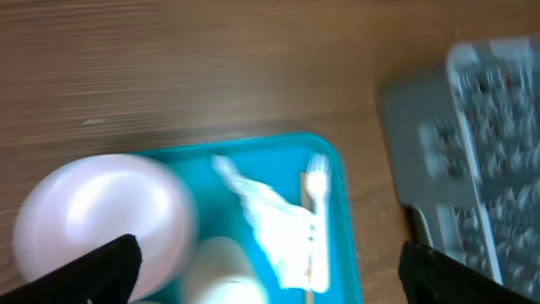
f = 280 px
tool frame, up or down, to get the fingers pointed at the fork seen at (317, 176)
Move down.

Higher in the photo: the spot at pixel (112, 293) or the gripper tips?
In the photo, the gripper tips appear higher than the spot at pixel (112, 293).

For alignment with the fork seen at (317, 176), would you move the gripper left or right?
The fork seen at (317, 176)? right.

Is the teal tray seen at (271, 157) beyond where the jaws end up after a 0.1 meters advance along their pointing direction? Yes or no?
Yes.

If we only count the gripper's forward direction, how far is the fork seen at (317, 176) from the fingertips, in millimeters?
Close to 209 millimeters.

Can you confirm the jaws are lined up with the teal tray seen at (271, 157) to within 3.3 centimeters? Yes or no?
No.

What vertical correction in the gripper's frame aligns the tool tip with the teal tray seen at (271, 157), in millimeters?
Go 70 millimeters down.

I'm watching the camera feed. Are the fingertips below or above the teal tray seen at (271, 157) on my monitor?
The fingertips appear below the teal tray seen at (271, 157) in the photo.

